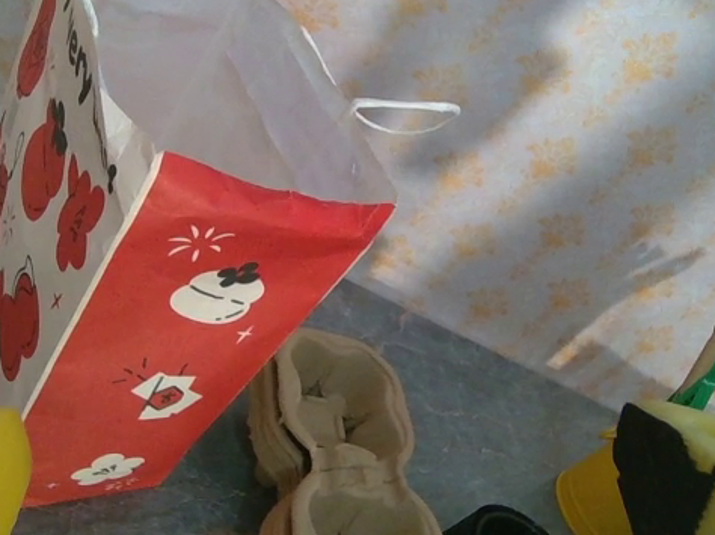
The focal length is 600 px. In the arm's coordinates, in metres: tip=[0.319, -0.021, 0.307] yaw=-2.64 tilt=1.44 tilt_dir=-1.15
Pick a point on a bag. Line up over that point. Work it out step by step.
Bag: pixel (159, 223)
Where the gripper would land: below the picture
Gap right in the picture ≈ -0.029 m
Gap up in the picture ≈ 0.104 m
Picture right, in the arm's axes = (cos(yaw), sin(yaw)) = (cos(-2.64), sin(-2.64)) = (-0.877, -0.481)
Picture up, in the arm's axes = (-sin(yaw), cos(yaw)) = (0.481, -0.877)
Move = gap right * picture right + gap up * picture up = -0.029 * (-0.877, -0.481) + 0.104 * (0.481, -0.877) = (0.075, -0.077) m
Target = tip + move = (0.319, -0.021) + (0.075, -0.077) = (0.394, -0.098) m
Length of the move = sqrt(0.075^2 + (-0.077)^2) = 0.107 m
Lined up before the move (within 0.02 m)? 0.107 >= 0.02, so no
